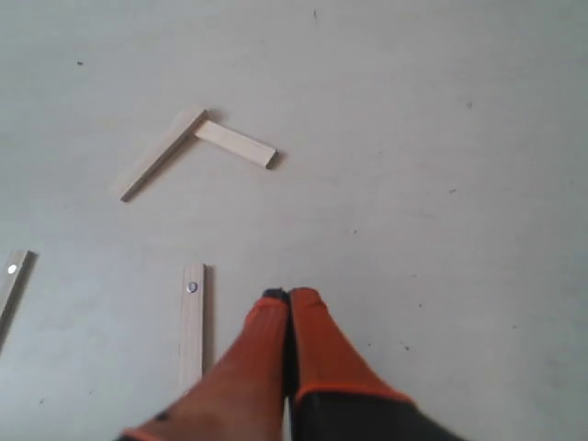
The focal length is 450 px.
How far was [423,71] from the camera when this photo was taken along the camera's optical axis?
0.38 m

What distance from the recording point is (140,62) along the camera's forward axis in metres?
0.48

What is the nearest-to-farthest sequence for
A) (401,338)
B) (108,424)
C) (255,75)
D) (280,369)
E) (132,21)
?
(280,369), (401,338), (108,424), (255,75), (132,21)

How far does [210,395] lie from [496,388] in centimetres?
24.8

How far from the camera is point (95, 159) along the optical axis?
43.2cm

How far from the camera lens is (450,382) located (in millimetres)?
273

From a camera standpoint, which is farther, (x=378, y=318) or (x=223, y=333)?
(x=223, y=333)

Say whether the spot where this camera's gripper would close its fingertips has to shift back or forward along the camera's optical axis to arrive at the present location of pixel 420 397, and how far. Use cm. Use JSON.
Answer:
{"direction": "forward", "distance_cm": 15.4}

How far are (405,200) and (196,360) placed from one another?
0.19m

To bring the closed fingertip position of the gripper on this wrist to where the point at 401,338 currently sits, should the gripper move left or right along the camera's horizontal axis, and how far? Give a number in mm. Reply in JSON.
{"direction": "right", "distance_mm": 70}

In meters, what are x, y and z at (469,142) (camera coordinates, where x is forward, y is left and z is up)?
(0.340, -0.132, 0.044)

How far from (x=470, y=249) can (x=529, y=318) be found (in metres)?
0.05

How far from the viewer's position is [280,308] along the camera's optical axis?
103 mm

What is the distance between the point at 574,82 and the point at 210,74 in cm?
31.1

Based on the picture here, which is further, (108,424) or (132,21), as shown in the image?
(132,21)

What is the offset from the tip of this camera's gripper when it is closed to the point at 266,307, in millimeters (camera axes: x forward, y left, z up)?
(-16, 5, 8)

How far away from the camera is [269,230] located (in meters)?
0.35

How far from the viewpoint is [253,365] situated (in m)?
0.08

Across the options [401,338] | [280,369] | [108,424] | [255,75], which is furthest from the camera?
[255,75]

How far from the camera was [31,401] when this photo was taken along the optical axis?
0.34 m

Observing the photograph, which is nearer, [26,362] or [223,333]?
[223,333]

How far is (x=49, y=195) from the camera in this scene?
1.395 ft

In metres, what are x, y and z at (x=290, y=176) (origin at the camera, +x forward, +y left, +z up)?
(0.367, 0.002, 0.020)

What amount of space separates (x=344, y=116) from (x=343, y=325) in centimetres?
17.3

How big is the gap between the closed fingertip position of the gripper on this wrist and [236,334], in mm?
212

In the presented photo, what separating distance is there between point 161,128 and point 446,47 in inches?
10.45

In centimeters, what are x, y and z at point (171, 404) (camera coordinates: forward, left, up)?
(30.8, 8.2, -13.7)
